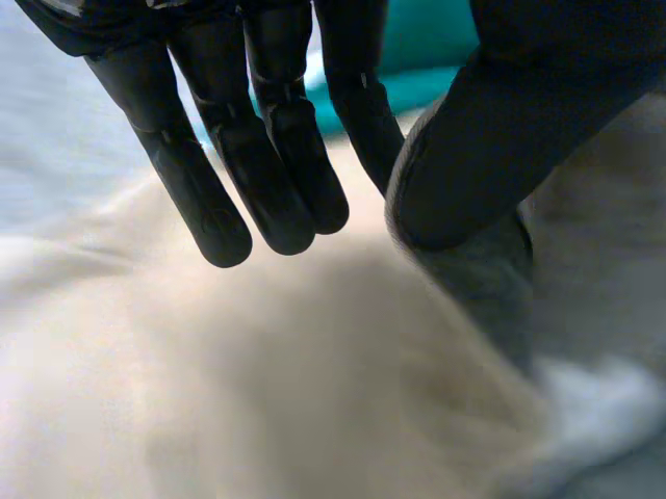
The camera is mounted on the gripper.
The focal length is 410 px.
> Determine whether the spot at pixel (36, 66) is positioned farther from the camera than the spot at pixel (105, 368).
yes
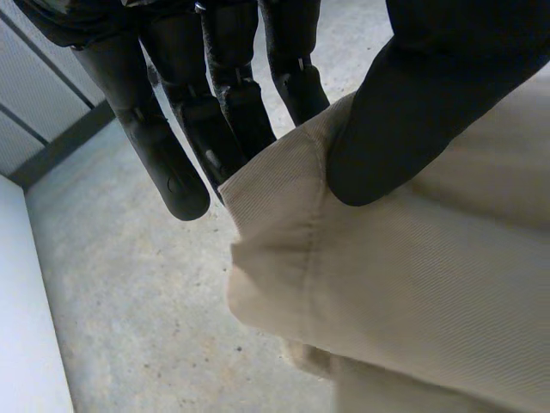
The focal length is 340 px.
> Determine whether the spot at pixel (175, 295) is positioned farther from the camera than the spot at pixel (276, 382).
yes
